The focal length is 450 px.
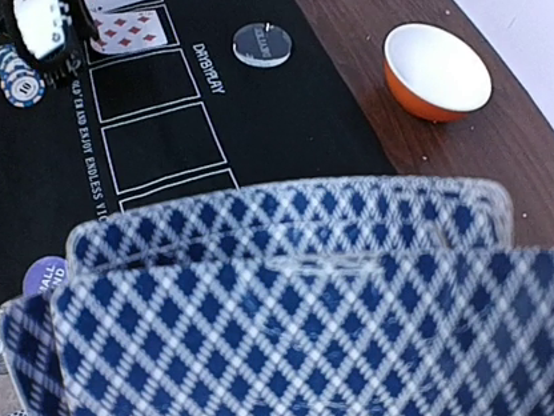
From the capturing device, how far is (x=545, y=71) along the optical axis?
48.0 cm

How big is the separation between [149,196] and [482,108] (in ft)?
1.222

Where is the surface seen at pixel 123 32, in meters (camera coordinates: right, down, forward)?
(-0.162, -0.182, 0.431)

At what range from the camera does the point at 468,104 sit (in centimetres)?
41.1

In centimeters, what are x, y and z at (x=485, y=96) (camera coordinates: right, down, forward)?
(20.4, -11.0, 40.2)

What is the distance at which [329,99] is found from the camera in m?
0.426

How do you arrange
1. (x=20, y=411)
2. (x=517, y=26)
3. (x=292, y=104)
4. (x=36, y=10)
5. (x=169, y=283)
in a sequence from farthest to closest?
(x=517, y=26) → (x=292, y=104) → (x=36, y=10) → (x=20, y=411) → (x=169, y=283)

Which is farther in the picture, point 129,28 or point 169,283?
point 129,28

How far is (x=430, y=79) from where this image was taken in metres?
0.451

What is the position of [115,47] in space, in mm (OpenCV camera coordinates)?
(-166, -162, 420)

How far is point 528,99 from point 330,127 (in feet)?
0.948

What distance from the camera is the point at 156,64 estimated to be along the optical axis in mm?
417

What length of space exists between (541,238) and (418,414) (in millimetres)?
436

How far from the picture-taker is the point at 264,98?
1.363 feet

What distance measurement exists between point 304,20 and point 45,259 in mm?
361

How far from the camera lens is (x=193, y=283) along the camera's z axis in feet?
0.150

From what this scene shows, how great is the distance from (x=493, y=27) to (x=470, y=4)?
0.174ft

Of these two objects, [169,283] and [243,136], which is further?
[243,136]

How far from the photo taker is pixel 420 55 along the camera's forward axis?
44.6 centimetres

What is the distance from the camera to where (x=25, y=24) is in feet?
0.976

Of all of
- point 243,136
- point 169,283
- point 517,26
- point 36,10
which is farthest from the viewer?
point 517,26

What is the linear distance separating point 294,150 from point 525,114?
308 millimetres

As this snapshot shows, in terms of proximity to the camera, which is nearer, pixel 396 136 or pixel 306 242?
pixel 306 242
